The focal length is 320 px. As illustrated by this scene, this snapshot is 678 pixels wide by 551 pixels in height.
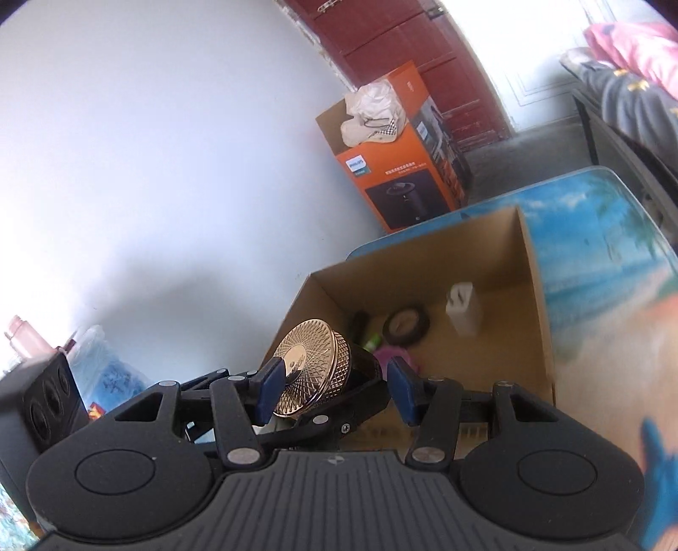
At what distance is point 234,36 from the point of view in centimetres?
110.1

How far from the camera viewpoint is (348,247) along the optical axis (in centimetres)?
144.9

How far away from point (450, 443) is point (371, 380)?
81mm

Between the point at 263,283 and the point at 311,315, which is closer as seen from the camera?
the point at 311,315

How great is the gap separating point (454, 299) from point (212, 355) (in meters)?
0.78

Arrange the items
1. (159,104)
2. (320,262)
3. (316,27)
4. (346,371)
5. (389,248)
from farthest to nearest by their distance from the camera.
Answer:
(316,27), (320,262), (159,104), (389,248), (346,371)

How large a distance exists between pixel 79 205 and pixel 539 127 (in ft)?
7.30

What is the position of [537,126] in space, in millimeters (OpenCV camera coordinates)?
(1214, -987, 1458)

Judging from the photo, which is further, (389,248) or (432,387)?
(389,248)

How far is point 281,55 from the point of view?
133.0 cm

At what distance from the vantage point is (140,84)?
769 mm

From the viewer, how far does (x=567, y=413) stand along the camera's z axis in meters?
0.21

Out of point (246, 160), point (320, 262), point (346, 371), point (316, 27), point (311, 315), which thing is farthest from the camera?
point (316, 27)

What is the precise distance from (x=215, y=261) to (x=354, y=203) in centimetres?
82.7

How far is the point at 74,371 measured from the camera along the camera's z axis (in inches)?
16.02

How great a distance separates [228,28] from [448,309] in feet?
5.32

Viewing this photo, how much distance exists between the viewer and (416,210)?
141.2 centimetres

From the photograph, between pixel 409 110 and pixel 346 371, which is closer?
pixel 346 371

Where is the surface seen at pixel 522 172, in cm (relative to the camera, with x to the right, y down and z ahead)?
(90.7, -57.3, 129.3)

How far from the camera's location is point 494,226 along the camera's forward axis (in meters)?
0.31

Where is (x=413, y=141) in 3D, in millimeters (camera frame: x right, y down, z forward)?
(298, -586, 1140)

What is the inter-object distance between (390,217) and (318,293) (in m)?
1.16

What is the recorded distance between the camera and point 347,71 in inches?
65.41
